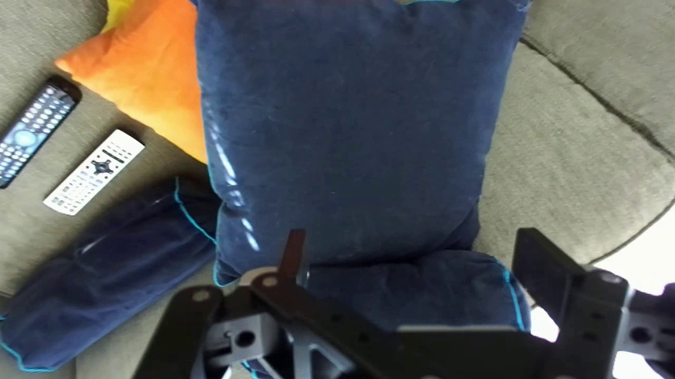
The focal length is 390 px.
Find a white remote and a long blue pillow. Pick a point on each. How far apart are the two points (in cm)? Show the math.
White remote: at (94, 172), depth ≈ 66.6 cm
Long blue pillow: at (113, 268), depth ≈ 66.6 cm
Difference in the image plane ≈ 16.9 cm
Depth difference = 66.6 - 66.6 = 0.0 cm
Total distance = √(difference in the image plane² + depth difference²) = √(16.9² + 0.0²) = 16.9 cm
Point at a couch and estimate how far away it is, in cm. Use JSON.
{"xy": [569, 168], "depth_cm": 63.3}
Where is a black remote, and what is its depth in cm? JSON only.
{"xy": [34, 132], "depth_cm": 58.3}
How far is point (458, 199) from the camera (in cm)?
53.8
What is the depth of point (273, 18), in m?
0.380
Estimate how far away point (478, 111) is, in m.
0.476
